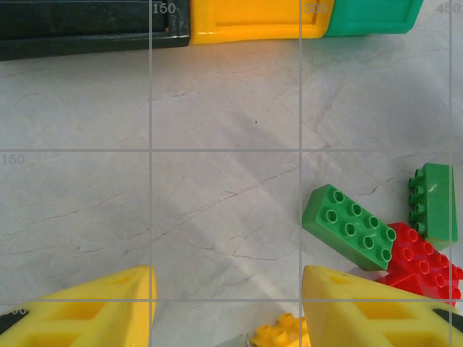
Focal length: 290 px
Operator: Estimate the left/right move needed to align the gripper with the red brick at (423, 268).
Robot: right 13.9 centimetres
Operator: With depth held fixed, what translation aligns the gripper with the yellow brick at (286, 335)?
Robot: right 3.1 centimetres, down 7.1 centimetres
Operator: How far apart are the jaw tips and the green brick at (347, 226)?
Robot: 12.7 centimetres
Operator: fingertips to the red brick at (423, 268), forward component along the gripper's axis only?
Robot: 8.2 centimetres
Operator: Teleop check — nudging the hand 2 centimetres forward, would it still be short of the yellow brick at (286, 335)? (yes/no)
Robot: yes
